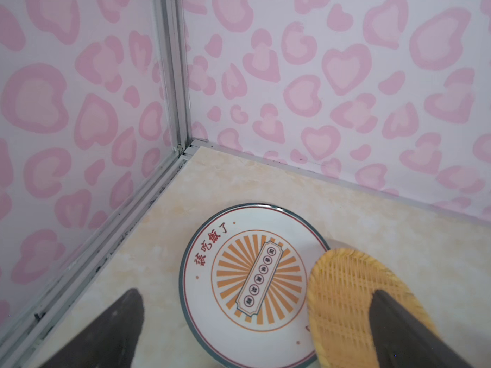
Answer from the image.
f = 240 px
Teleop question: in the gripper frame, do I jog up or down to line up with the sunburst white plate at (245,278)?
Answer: down
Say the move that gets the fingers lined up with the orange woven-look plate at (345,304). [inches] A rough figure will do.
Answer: right by 4 inches / down by 7 inches
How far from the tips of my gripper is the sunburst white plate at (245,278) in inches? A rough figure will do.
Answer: 9 inches
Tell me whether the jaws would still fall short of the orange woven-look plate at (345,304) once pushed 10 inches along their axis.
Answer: no
